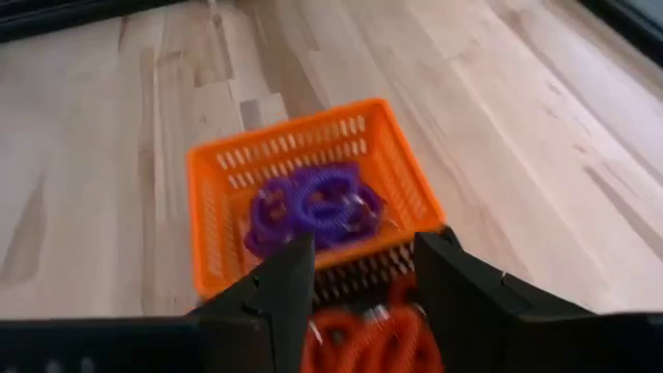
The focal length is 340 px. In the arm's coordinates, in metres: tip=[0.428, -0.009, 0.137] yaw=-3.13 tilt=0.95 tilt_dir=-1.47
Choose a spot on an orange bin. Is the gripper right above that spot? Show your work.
Orange bin: at (212, 237)
Where the gripper would land: (374, 320)
Gap right in the picture ≈ -0.107 m
Gap up in the picture ≈ 0.054 m
Picture right, in the arm's axes = (cos(yaw), sin(yaw)) = (cos(-3.13), sin(-3.13)) = (-1.000, -0.012)
Picture up, in the arm's axes = (-sin(yaw), cos(yaw)) = (0.012, -1.000)
Move = gap right × picture right + gap up × picture up = -0.107 × (-1.000, -0.012) + 0.054 × (0.012, -1.000) = (0.108, -0.053) m
New position = tip + move = (0.428, -0.009) + (0.108, -0.053) = (0.536, -0.062) m
Length of the move = √(0.108² + (-0.053)²) = 0.120 m
Lined up (within 0.02 m)? 0.120 ≥ 0.02, so no
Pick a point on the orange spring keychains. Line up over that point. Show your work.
Orange spring keychains: at (365, 337)
Where the gripper would land: (374, 320)
Gap right in the picture ≈ -0.006 m
Gap up in the picture ≈ -0.009 m
Picture right, in the arm's axes = (cos(yaw), sin(yaw)) = (cos(-3.13), sin(-3.13)) = (-1.000, -0.012)
Picture up, in the arm's axes = (-sin(yaw), cos(yaw)) = (0.012, -1.000)
Move = gap right × picture right + gap up × picture up = -0.006 × (-1.000, -0.012) + (-0.009) × (0.012, -1.000) = (0.006, 0.009) m
New position = tip + move = (0.428, -0.009) + (0.006, 0.009) = (0.434, 0.000) m
Length of the move = √(0.006² + 0.009²) = 0.011 m
Lined up before moving (within 0.02 m)? 0.011 < 0.02, so yes
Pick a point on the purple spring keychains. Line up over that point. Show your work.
Purple spring keychains: at (310, 207)
Where the gripper would land: (374, 320)
Gap right in the picture ≈ -0.041 m
Gap up in the picture ≈ 0.075 m
Picture right, in the arm's axes = (cos(yaw), sin(yaw)) = (cos(-3.13), sin(-3.13)) = (-1.000, -0.012)
Picture up, in the arm's axes = (-sin(yaw), cos(yaw)) = (0.012, -1.000)
Move = gap right × picture right + gap up × picture up = -0.041 × (-1.000, -0.012) + 0.075 × (0.012, -1.000) = (0.042, -0.075) m
New position = tip + move = (0.428, -0.009) + (0.042, -0.075) = (0.470, -0.084) m
Length of the move = √(0.042² + (-0.075)²) = 0.086 m
Lined up before moving (within 0.02 m)? 0.086 ≥ 0.02, so no
